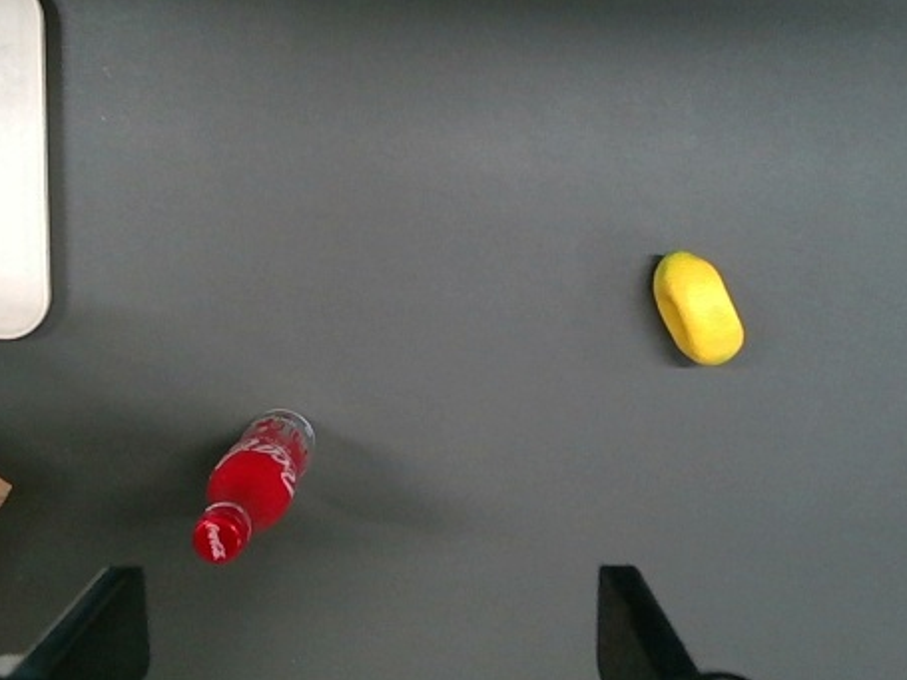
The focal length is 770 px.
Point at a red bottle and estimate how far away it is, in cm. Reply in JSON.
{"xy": [254, 477], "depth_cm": 46.7}
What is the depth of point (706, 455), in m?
0.597
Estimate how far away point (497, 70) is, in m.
0.561
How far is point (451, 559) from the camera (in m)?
0.609
